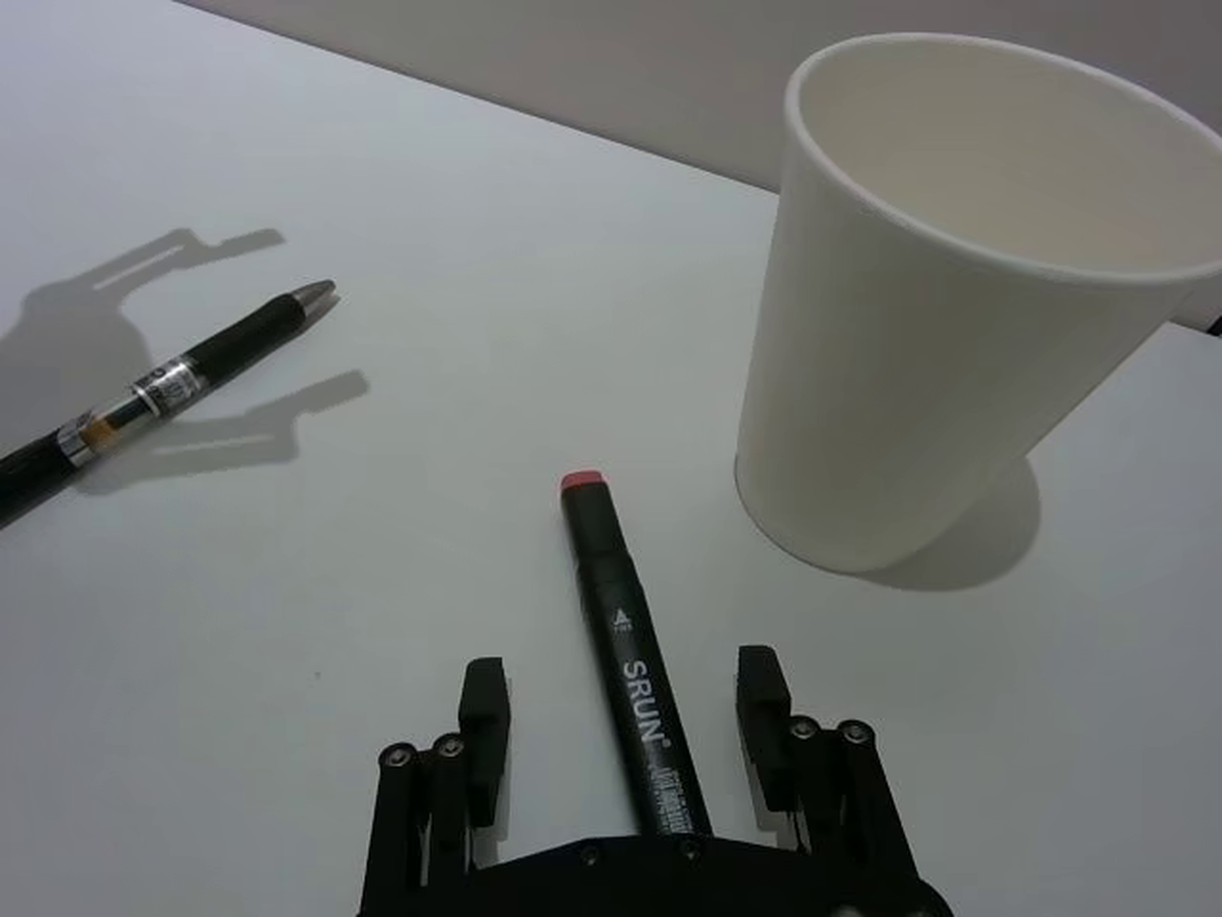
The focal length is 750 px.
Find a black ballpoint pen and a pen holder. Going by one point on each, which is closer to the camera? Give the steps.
Black ballpoint pen: at (176, 381), depth: about 22.8 cm
Pen holder: at (942, 327), depth: about 12.7 cm
Depths: 12.7 < 22.8
Closer to the camera: pen holder
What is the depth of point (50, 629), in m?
0.187
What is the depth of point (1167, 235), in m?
0.150
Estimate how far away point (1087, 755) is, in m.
0.191
